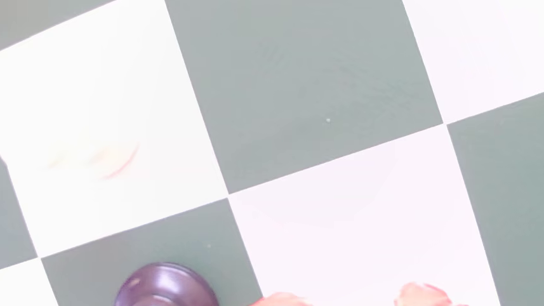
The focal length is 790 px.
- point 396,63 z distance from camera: 12.6 cm
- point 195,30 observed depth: 12.9 cm
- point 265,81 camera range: 12.8 cm
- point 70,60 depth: 13.2 cm
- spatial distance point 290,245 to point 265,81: 2.7 cm
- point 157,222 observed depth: 13.2 cm
